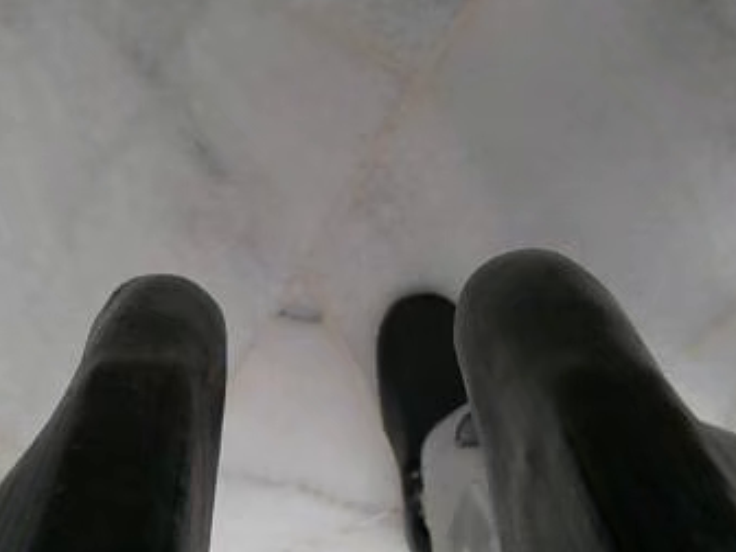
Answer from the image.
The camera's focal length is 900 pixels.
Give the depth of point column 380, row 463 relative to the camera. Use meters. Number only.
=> 0.643
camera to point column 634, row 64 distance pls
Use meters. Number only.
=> 0.632
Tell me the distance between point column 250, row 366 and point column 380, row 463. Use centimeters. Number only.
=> 11.5
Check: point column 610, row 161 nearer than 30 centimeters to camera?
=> No
